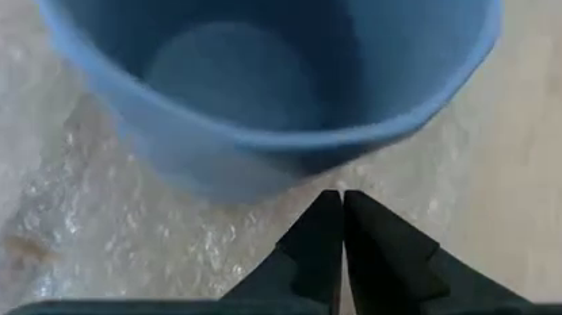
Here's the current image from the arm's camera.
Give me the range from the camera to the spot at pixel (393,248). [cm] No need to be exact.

7

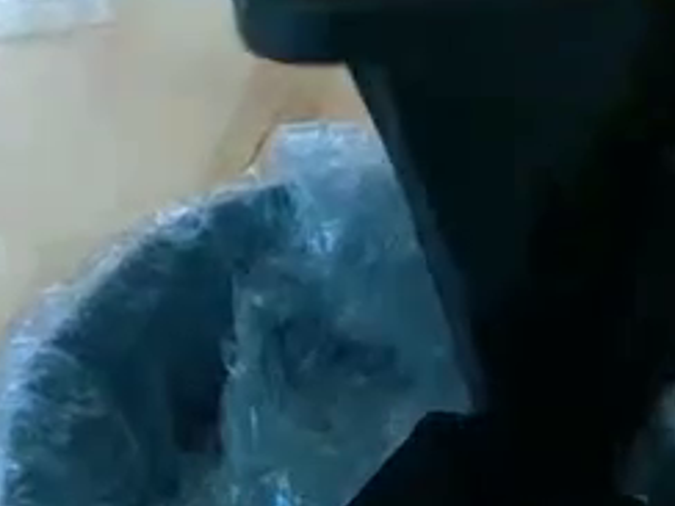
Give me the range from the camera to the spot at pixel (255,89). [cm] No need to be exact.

26

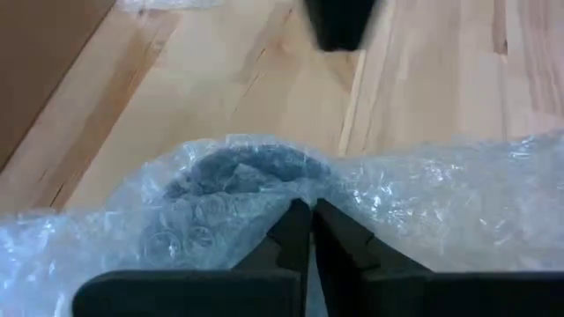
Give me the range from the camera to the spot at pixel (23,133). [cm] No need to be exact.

23

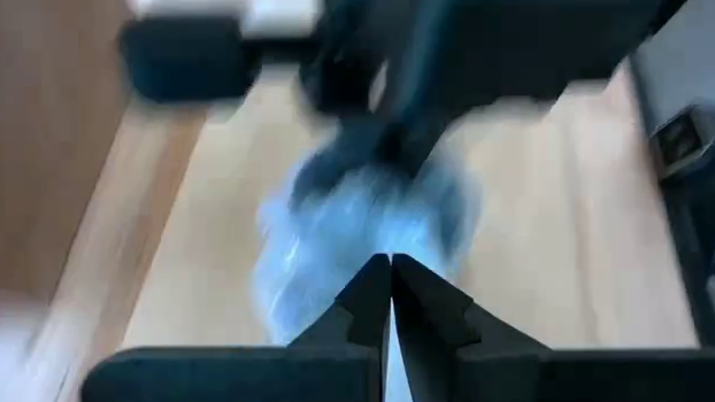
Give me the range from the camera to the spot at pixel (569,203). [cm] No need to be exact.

30

